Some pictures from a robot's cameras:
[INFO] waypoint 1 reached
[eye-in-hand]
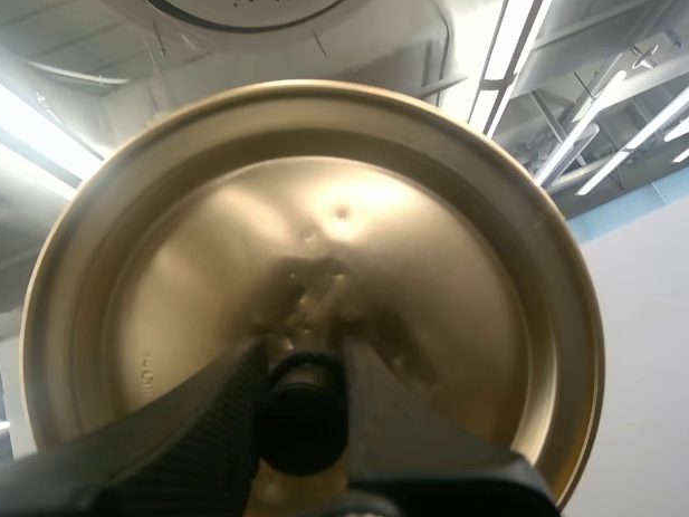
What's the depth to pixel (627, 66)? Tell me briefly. Roughly 10.0 feet.
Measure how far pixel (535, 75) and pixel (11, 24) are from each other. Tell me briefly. About 9.7 feet.
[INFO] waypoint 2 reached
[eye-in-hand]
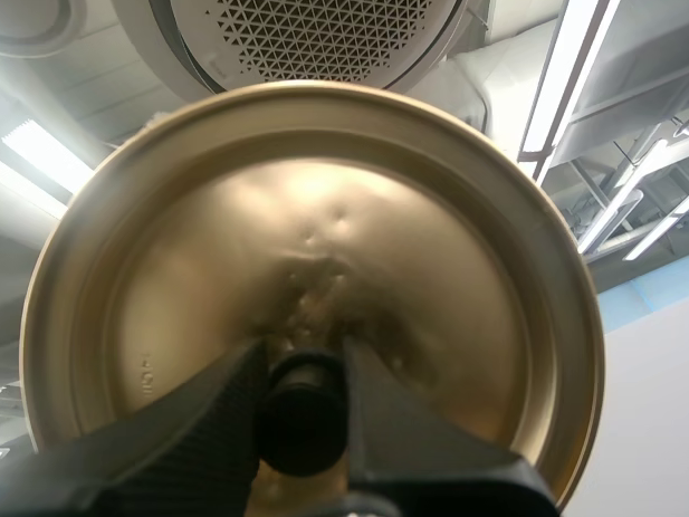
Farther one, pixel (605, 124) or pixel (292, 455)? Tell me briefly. pixel (605, 124)
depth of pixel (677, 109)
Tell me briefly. Close to 8.4 feet.
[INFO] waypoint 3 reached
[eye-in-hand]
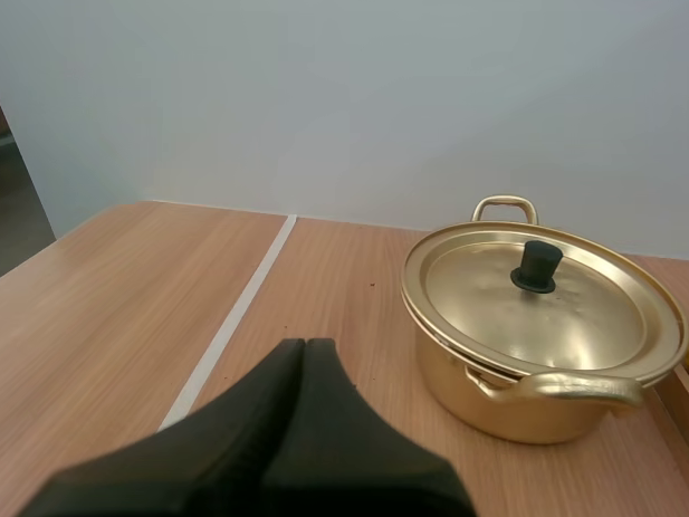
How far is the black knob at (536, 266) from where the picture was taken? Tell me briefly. Around 0.9 feet.
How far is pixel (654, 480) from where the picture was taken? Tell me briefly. Around 0.8 feet.
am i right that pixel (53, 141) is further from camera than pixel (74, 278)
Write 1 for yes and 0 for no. 1
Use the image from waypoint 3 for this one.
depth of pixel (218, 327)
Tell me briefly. Looks like 1.1 feet.
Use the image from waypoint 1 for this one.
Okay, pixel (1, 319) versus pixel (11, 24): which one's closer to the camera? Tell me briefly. Pixel (11, 24), it seems.
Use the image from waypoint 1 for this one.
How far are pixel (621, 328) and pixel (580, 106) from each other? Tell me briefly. Best guess: 14.2 feet.
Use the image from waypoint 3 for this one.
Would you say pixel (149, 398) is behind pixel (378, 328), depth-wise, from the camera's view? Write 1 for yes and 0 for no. 0
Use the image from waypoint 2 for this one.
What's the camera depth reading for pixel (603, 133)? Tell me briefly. Roughly 8.2 feet.
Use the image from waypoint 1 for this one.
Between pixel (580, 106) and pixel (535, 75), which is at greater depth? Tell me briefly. Pixel (580, 106) is the farther one.
